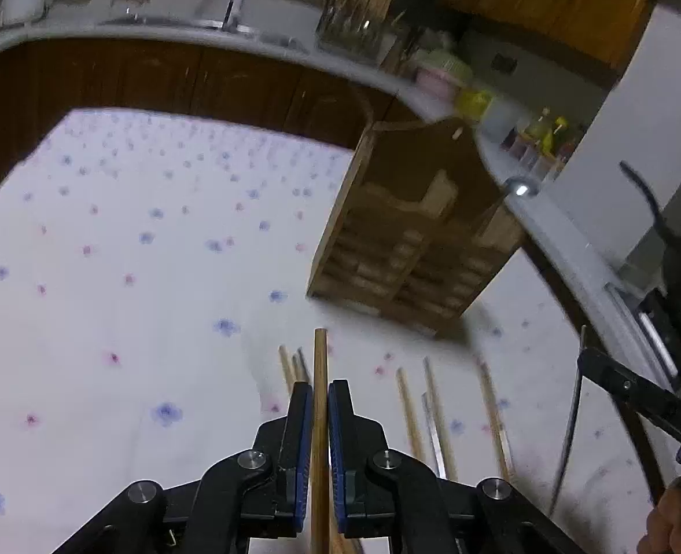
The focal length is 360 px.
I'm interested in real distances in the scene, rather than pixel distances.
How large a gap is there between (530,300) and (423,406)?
305 mm

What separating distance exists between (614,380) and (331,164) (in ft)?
1.564

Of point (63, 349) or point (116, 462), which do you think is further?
point (63, 349)

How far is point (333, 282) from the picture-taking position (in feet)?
0.993

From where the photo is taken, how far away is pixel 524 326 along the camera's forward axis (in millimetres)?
419

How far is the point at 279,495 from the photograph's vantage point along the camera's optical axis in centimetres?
6.5

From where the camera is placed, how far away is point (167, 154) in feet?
1.302

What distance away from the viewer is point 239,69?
103.7 centimetres

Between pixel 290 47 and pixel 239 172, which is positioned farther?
pixel 290 47

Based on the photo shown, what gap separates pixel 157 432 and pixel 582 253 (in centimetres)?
80.1

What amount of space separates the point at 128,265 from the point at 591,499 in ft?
1.671

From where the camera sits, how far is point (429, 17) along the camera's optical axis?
1.538m

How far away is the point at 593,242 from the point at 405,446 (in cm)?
85.0

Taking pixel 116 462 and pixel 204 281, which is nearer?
pixel 116 462

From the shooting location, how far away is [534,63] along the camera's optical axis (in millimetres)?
1212

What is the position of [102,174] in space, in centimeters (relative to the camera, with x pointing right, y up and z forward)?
(-26.2, 12.0, 32.2)

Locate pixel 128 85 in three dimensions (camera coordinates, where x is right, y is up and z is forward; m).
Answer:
(-0.718, 0.685, 0.954)

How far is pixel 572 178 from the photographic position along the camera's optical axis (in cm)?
84.4

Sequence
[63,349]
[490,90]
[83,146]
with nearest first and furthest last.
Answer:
[63,349], [83,146], [490,90]

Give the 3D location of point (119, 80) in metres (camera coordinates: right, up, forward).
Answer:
(-0.744, 0.701, 0.925)

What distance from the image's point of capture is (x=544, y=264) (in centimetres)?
59.7

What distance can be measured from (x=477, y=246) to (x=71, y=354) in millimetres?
309

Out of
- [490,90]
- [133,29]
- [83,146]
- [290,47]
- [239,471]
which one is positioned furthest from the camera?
[490,90]
